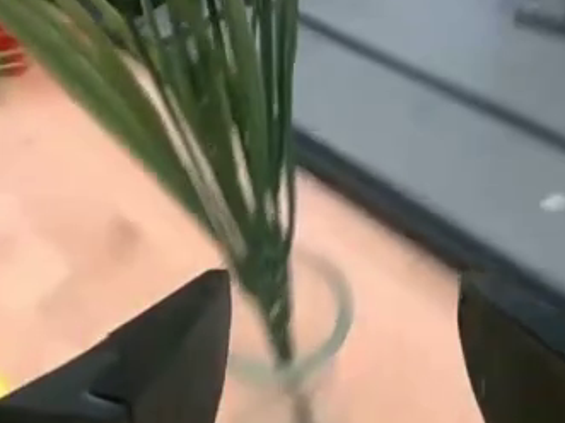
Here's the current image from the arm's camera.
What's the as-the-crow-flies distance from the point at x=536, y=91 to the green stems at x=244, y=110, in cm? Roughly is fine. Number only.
190
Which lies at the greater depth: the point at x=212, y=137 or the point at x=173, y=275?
point at x=173, y=275
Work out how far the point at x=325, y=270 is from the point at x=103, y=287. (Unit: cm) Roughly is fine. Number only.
14
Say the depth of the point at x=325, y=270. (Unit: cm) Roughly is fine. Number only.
35
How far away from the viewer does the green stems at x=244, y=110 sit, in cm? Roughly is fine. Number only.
13
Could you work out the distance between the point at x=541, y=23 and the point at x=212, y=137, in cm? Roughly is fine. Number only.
226
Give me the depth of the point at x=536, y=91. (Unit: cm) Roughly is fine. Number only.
179
